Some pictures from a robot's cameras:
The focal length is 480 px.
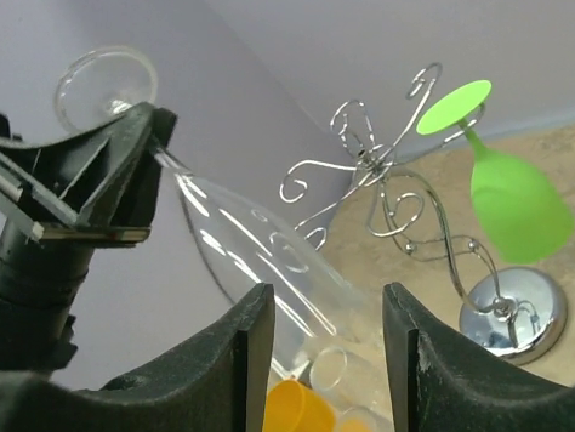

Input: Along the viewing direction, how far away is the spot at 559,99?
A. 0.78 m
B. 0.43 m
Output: A.
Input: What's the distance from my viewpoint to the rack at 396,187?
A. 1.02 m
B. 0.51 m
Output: A.
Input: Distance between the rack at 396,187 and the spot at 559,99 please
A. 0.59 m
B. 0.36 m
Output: B.
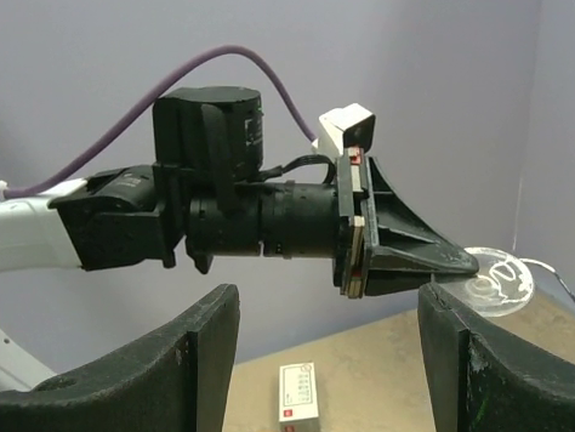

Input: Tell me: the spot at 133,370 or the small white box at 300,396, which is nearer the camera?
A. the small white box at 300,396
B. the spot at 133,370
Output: B.
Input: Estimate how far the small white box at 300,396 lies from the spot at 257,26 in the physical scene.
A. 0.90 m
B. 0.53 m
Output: B.
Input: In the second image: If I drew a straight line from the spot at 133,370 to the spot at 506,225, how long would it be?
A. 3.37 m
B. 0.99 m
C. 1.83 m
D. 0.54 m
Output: B.
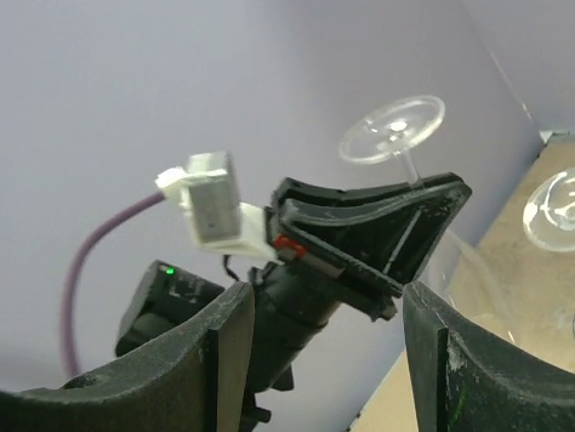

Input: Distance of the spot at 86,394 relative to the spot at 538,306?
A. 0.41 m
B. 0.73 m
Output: B.
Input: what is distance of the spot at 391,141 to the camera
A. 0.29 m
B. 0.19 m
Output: A.
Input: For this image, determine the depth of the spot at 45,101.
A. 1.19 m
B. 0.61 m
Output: B.
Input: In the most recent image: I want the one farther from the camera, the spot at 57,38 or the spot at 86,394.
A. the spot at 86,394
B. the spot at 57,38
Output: B.
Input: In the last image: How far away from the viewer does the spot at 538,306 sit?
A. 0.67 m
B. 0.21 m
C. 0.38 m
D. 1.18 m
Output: A.
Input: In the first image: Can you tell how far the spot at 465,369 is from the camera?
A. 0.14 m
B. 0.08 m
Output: B.
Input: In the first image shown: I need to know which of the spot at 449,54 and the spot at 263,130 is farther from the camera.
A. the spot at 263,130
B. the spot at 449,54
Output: A.
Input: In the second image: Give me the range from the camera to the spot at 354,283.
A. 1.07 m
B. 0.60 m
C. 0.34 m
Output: C.
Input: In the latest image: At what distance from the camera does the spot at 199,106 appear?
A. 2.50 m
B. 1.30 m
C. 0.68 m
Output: C.
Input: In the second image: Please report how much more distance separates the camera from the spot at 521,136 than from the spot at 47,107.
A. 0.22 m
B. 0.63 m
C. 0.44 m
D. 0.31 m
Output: A.
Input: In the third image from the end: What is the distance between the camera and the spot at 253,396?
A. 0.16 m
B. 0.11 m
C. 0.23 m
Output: B.
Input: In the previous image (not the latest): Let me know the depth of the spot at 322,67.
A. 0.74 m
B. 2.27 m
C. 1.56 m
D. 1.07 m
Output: A.
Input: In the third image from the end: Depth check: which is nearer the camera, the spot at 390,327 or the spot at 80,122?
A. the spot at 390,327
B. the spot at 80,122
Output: A.
